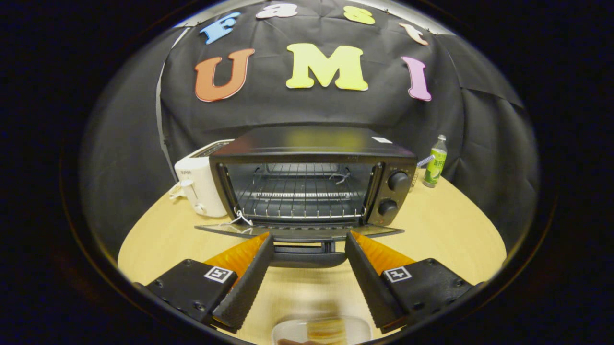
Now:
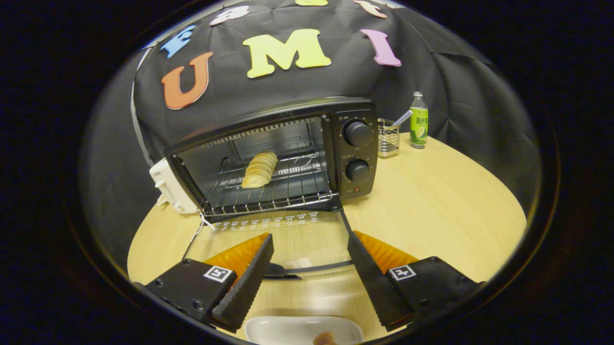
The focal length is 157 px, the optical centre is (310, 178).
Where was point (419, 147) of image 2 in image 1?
[430, 186]
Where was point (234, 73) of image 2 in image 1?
[273, 78]
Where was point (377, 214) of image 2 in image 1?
[391, 243]
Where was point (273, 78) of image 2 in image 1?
[310, 93]
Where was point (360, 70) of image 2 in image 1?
[393, 101]
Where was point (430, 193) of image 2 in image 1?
[433, 229]
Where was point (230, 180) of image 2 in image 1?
[262, 193]
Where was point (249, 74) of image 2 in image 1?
[288, 83]
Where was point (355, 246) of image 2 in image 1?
on the gripper
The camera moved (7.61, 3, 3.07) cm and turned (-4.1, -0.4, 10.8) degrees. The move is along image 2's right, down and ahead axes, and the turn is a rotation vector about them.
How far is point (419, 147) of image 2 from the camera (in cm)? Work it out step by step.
Same point in image 1: (430, 186)
Lens distortion: too large to triangulate
Depth ≈ 41.3 cm
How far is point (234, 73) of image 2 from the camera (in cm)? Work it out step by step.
Same point in image 1: (273, 78)
Lens distortion: too large to triangulate
Depth ≈ 44.1 cm
